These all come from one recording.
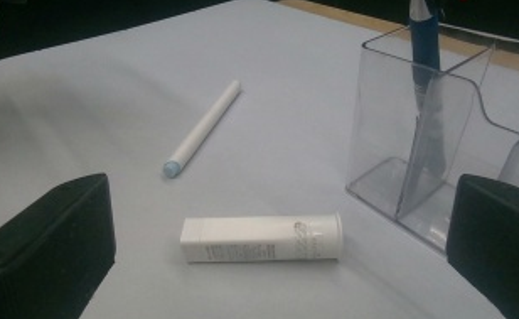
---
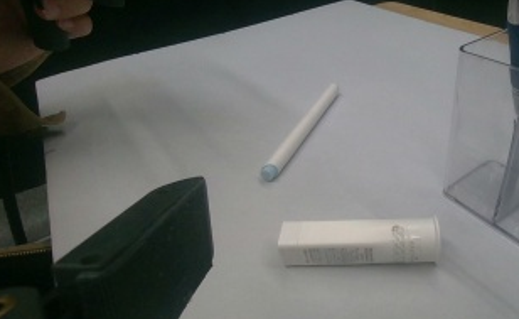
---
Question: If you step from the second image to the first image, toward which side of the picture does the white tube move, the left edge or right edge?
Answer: left edge

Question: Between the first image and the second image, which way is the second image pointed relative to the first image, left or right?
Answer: left

